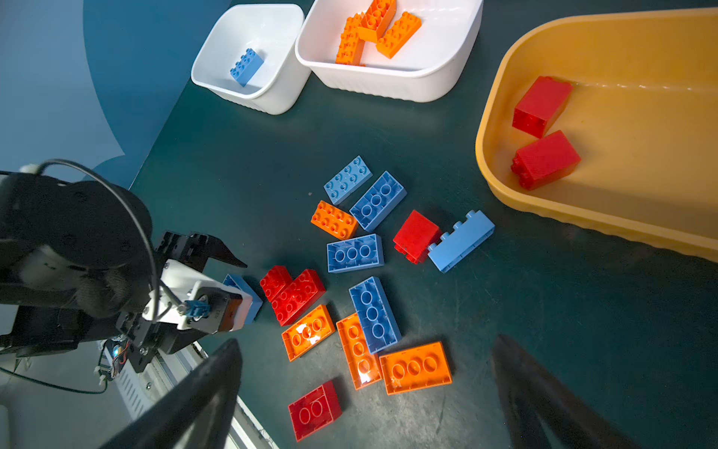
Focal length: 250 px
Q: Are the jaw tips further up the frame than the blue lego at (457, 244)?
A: no
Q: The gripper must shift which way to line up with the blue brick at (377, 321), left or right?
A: right
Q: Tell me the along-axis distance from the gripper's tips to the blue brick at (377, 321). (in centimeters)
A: 13.1 centimeters
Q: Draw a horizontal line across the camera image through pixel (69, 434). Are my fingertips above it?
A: yes
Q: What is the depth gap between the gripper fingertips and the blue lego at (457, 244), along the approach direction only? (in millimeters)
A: 144 millimeters
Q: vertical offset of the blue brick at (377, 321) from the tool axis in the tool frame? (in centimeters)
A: 12.7 centimeters down
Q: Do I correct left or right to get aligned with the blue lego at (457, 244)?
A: right
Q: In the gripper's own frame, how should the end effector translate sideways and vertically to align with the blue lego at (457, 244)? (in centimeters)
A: 9.5 centimeters right / 4.3 centimeters down
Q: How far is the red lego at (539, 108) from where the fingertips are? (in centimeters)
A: 27.7 centimeters
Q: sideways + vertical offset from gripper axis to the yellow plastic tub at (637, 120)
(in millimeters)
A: 261 millimeters right / 57 millimeters up
